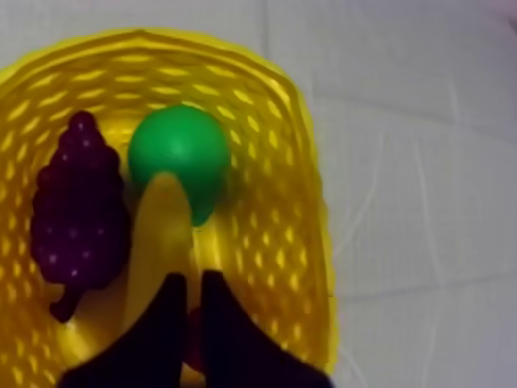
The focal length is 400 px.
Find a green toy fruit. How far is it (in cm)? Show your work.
Location: (180, 147)
Opposite edges: (138, 127), (222, 184)
Size in the image = √((222 − 138)² + (184 − 127)²) = 102 px
Actual size ≈ 6.4 cm
Distance = focal length × actual size / size in the image = 400 × 6.4 / 102 = 25.1 cm
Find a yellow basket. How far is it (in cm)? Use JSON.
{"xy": [120, 73], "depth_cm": 22.4}
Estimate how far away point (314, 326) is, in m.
0.21
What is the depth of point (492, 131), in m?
0.39
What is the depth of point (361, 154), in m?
0.33
